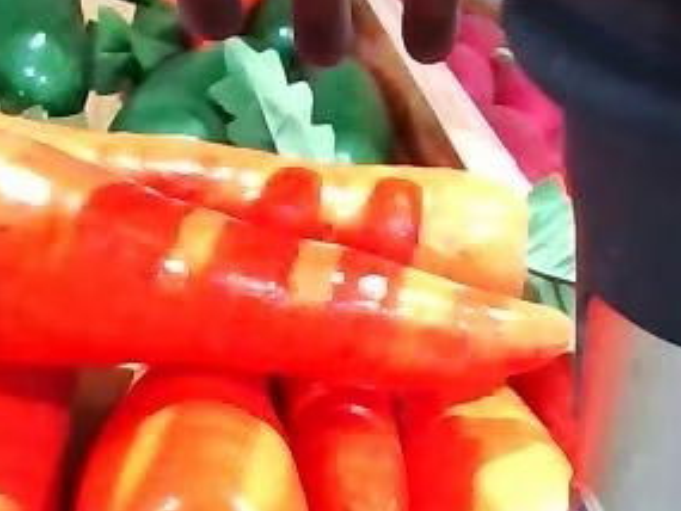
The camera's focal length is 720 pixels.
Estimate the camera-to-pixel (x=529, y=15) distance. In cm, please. 6.0
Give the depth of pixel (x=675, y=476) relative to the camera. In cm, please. 6.9
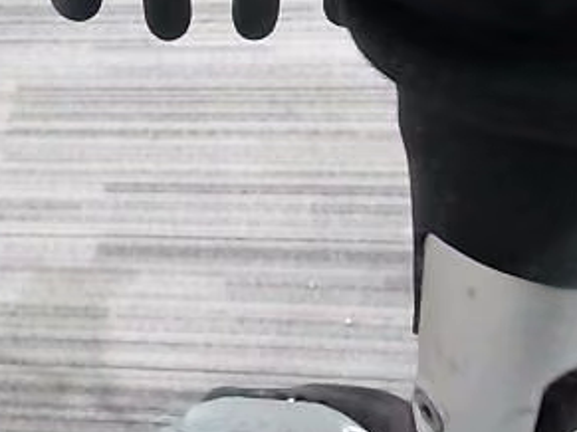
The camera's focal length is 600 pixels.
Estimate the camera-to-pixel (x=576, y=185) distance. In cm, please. 6.4
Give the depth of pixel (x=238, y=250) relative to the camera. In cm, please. 53.0
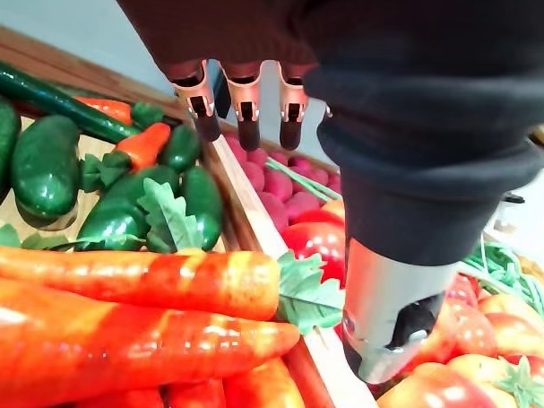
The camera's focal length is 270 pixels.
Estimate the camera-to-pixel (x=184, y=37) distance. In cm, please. 8.3
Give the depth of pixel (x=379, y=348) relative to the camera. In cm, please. 8.0
